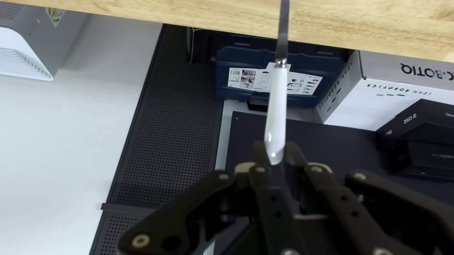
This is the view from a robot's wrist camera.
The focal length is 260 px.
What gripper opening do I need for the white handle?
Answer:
11 mm
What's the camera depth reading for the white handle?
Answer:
157 mm
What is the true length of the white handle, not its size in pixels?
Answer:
59 mm
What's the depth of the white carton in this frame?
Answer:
681 mm
